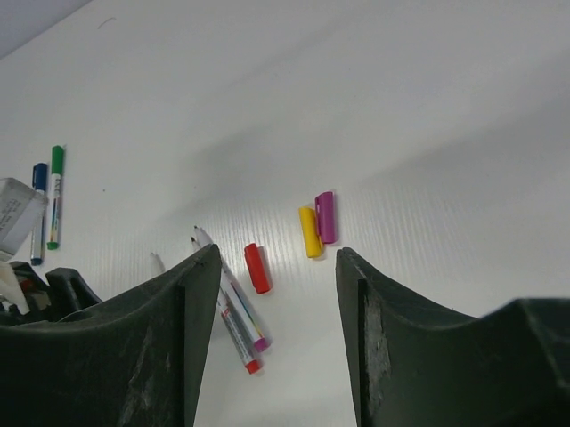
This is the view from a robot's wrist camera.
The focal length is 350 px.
### From the camera's spot, on which side of the green cap near (58, 150) should I tell someone to look for the red cap near (254, 261), right or left? Return JSON.
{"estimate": "right"}

### A pointer held at the green cap near (58, 150) should indicate the red cap near (254, 261). Which way in the image does it aim horizontally, right or left? Return JSON.
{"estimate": "right"}

### A robot ignoring depth compares the image sizes of the magenta cap near (325, 200) and the green cap near (58, 150). Would it underestimate or overestimate the true size of the magenta cap near (325, 200) relative to the green cap near (58, 150)? Return JSON.
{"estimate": "overestimate"}

### If pixel size alone were used to judge real size, would that method underestimate or overestimate the red cap near (254, 261) relative to the green cap near (58, 150)? Return JSON.
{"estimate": "overestimate"}

